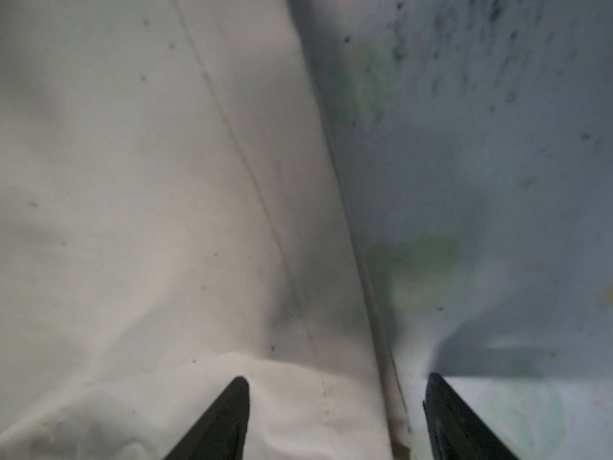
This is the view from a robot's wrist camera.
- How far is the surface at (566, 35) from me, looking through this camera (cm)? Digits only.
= 5.6
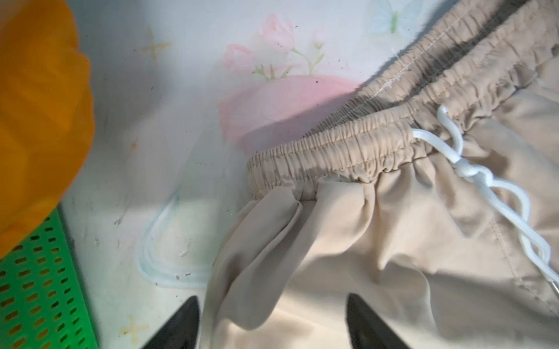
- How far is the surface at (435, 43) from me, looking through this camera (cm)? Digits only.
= 15.4
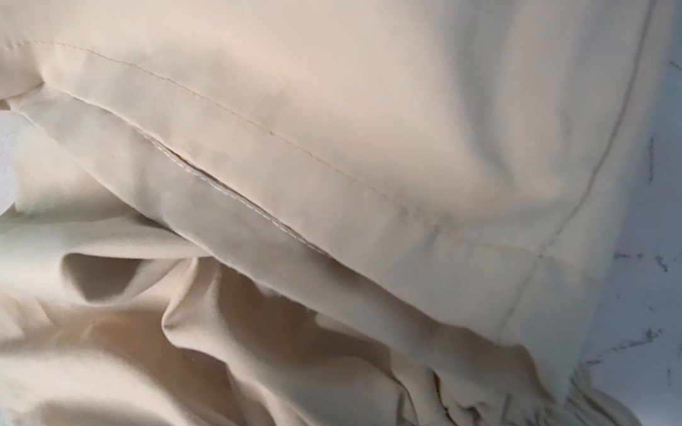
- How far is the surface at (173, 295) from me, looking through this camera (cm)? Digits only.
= 15.3
